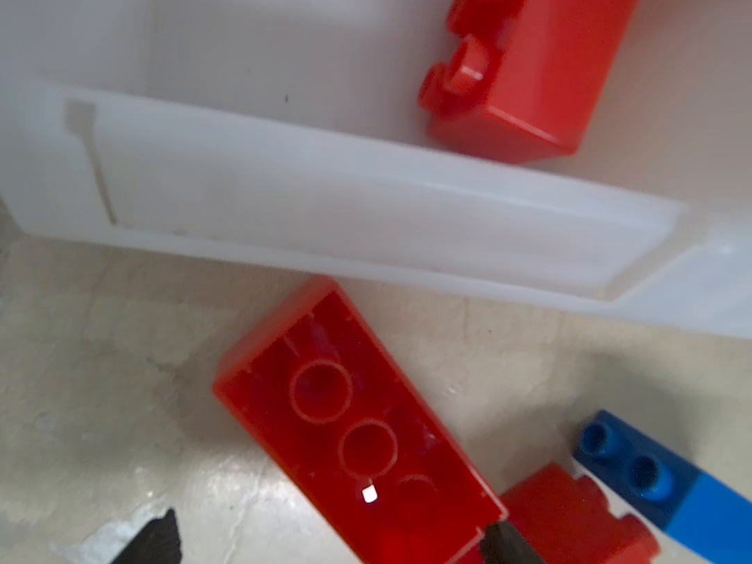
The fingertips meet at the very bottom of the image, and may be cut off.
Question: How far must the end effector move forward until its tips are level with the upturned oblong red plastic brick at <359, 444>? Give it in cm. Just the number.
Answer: 1.3

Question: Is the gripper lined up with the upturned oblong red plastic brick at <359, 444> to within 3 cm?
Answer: Yep.

